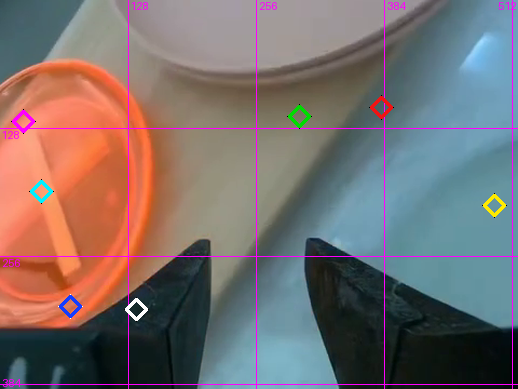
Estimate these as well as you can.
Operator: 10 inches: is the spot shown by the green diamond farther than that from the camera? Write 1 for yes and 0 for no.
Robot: 0
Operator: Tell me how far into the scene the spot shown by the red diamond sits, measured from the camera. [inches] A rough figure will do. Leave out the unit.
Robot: 8
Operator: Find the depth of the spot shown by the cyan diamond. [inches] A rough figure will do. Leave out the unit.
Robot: 8
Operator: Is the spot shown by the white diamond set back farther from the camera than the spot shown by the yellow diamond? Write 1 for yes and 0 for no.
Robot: 0
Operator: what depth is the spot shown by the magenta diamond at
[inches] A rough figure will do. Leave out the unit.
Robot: 9
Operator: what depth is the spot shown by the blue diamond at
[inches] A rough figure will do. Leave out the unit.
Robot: 7
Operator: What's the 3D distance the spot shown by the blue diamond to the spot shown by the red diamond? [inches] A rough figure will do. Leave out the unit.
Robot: 8
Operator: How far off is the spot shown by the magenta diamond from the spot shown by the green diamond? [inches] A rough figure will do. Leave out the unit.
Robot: 7
